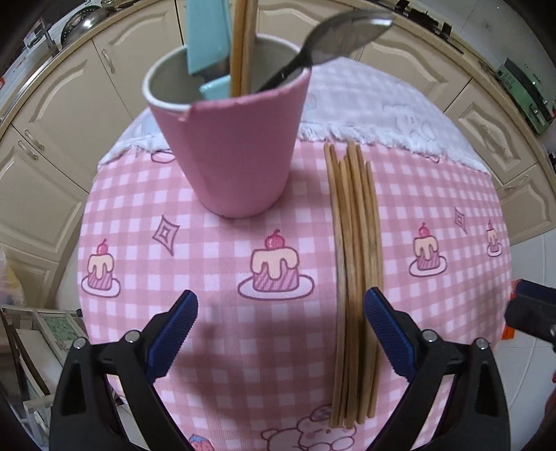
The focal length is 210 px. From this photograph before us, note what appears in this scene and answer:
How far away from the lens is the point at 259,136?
3.31 inches

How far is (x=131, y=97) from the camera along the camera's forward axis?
68.1cm

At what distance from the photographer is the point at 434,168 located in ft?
0.658

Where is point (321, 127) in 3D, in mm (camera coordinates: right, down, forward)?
(41, -104, 192)

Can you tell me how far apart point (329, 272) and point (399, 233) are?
0.077 metres

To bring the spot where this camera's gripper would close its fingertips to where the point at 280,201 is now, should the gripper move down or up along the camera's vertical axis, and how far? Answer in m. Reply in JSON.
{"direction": "up", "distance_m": 0.060}

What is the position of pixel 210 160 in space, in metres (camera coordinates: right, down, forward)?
(-0.032, -0.033, 0.091)

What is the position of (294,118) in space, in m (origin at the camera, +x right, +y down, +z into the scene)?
(0.007, -0.054, 0.091)

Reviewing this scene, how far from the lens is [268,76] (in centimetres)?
9.6

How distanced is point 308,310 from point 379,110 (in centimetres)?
24.1

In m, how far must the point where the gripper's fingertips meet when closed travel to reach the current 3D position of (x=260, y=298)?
0.026

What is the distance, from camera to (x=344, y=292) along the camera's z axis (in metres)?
0.152

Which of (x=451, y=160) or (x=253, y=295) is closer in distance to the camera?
(x=253, y=295)

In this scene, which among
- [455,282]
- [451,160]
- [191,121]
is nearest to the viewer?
[191,121]

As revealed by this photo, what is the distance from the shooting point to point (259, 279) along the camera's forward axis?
15.2 centimetres

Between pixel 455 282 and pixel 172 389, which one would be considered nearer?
pixel 172 389

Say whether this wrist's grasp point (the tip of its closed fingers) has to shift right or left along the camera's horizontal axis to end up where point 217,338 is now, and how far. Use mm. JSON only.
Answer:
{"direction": "left", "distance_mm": 45}

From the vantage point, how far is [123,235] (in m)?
0.150

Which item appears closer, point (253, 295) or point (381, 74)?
point (253, 295)

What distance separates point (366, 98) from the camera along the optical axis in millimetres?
219

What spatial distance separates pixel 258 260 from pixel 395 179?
0.154 meters

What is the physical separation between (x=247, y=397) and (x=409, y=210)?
8.56 inches

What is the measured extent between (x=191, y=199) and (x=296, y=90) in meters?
0.126

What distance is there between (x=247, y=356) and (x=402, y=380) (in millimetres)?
140

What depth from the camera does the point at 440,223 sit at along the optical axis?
0.590 feet

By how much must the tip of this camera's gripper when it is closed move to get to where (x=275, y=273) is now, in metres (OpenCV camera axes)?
(-0.003, -0.005, 0.024)

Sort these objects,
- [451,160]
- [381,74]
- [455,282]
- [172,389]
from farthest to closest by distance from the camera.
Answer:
[381,74]
[451,160]
[455,282]
[172,389]
